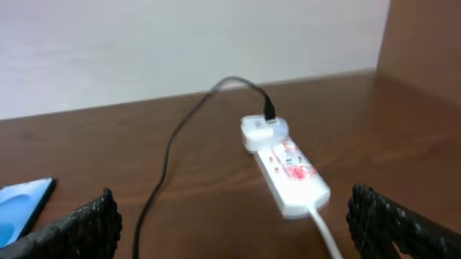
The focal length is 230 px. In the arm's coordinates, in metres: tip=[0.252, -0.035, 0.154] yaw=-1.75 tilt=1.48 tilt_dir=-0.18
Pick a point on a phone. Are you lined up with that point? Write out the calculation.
Phone: pixel (24, 196)
Spot straight below the gripper: below the picture
Offset right in the picture ≈ -0.299 m
Offset up in the picture ≈ 0.171 m
Picture right, in the arm's axes = (cos(yaw), sin(yaw)) = (cos(-1.75), sin(-1.75)) = (-0.178, -0.984)
Picture up, in the arm's axes = (-sin(yaw), cos(yaw)) = (0.984, -0.178)
Move = offset right × picture right + offset up × picture up = -0.299 × (-0.178, -0.984) + 0.171 × (0.984, -0.178) = (0.221, 0.264) m
New position = tip + move = (0.252, -0.035) + (0.221, 0.264) = (0.473, 0.229) m
Length of the move = √(0.221² + 0.264²) = 0.344 m
Lined up (within 0.02 m)? 0.344 ≥ 0.02, so no
